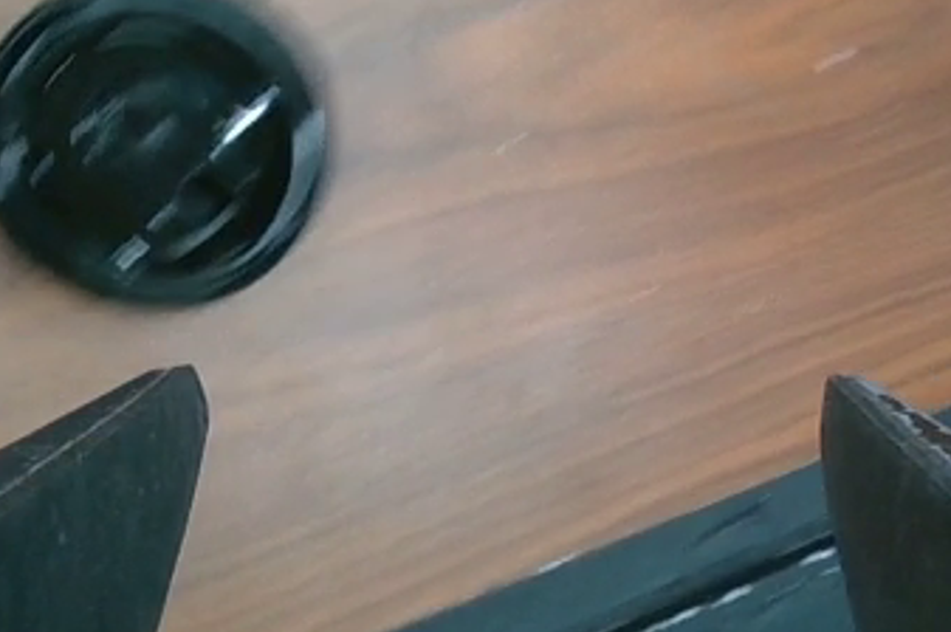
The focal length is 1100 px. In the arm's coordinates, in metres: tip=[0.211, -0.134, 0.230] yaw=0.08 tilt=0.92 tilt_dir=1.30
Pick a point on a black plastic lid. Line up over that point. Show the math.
Black plastic lid: pixel (145, 108)
Spot straight below the gripper: (242, 282)
Gap right in the picture ≈ -0.033 m
Gap up in the picture ≈ 0.051 m
Picture right, in the arm's axes = (cos(yaw), sin(yaw)) = (cos(0.08), sin(0.08)) = (0.997, 0.080)
Picture up, in the arm's axes = (-sin(yaw), cos(yaw)) = (-0.080, 0.997)
Move = gap right × picture right + gap up × picture up = -0.033 × (0.997, 0.080) + 0.051 × (-0.080, 0.997) = (-0.037, 0.048) m
Goal = tip + move = (0.211, -0.134) + (-0.037, 0.048) = (0.174, -0.086) m
Length of the move = √((-0.037)² + 0.048²) = 0.061 m
Already lined up (within 0.02 m)? 0.061 ≥ 0.02, so no
